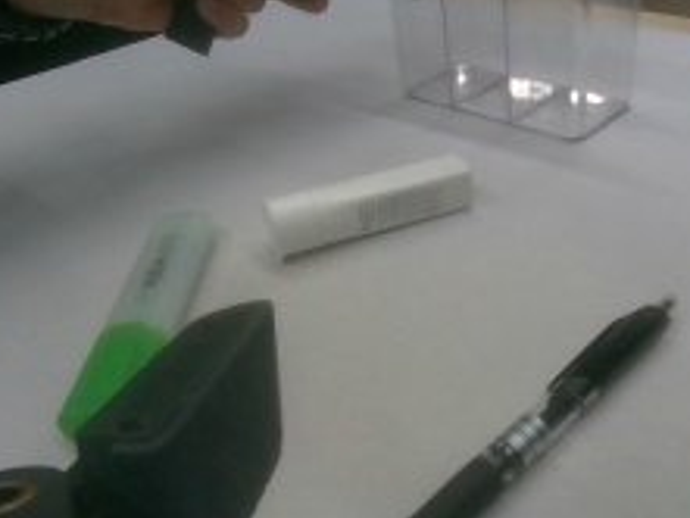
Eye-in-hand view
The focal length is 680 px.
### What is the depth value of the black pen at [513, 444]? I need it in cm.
18.0 cm

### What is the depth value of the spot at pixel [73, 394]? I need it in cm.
22.8 cm

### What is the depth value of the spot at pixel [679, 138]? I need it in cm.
32.6 cm

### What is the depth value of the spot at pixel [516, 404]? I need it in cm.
20.5 cm

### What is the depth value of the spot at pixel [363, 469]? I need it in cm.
19.6 cm

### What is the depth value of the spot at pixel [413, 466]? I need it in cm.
19.3 cm

